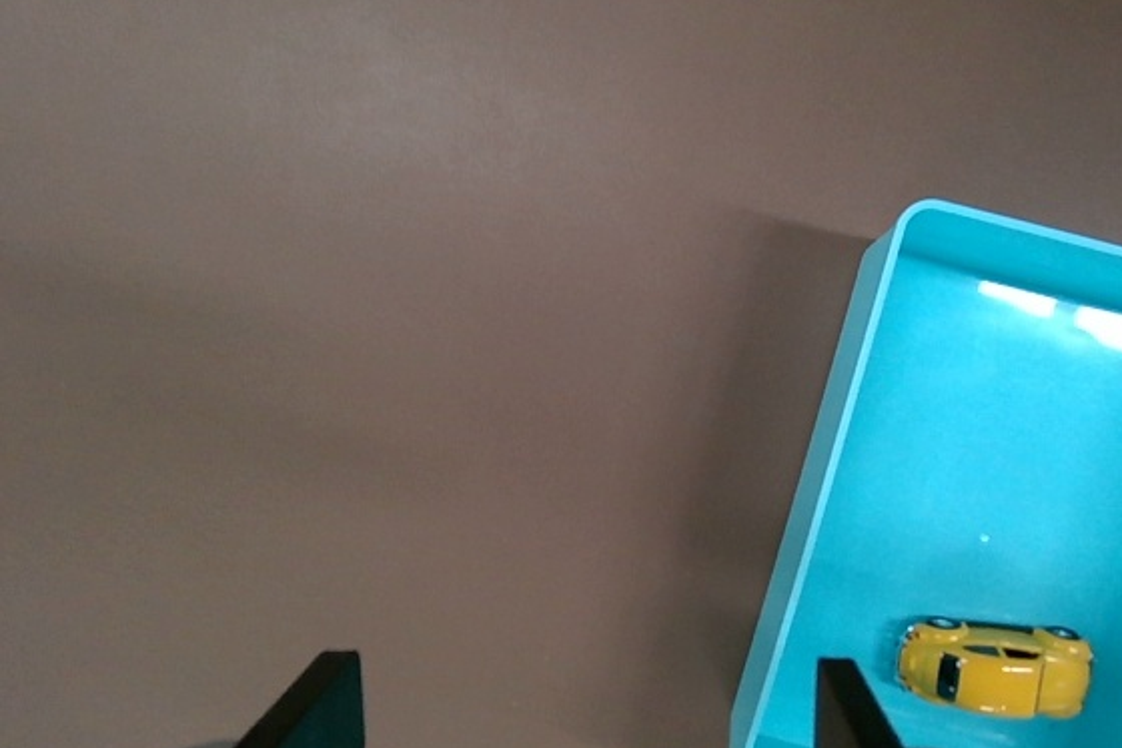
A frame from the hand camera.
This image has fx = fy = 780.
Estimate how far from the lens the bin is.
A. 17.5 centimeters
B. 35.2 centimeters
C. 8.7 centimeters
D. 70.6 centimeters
B
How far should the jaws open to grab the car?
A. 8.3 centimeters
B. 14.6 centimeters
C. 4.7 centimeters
C
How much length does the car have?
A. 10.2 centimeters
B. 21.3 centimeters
A
